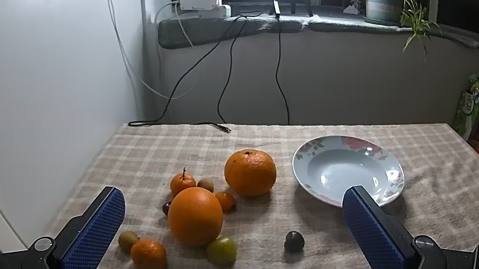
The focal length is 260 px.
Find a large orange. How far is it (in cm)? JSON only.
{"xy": [250, 168], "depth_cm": 34.0}
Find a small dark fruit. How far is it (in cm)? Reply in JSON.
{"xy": [294, 242], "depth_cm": 26.6}
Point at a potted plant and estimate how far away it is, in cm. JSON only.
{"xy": [385, 1], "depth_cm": 68.9}
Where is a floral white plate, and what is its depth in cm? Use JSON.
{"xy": [329, 164], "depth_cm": 40.5}
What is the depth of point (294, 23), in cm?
69.5
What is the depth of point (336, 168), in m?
0.40
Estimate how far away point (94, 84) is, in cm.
47.3
